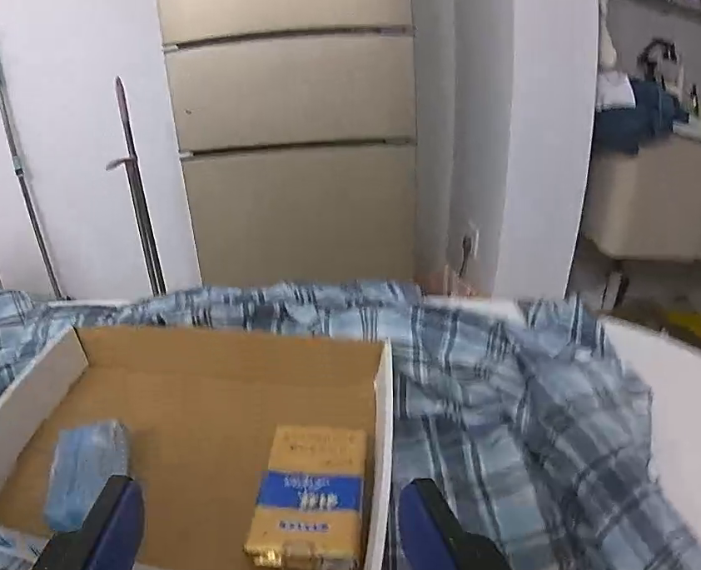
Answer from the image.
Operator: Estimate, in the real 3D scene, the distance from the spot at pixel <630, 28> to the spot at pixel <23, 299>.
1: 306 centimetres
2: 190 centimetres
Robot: 2
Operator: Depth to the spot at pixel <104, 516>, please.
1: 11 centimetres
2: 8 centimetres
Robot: 2
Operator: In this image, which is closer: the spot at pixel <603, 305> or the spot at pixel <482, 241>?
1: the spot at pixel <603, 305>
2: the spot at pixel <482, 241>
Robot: 2
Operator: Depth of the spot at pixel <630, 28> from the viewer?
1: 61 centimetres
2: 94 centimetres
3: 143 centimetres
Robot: 3
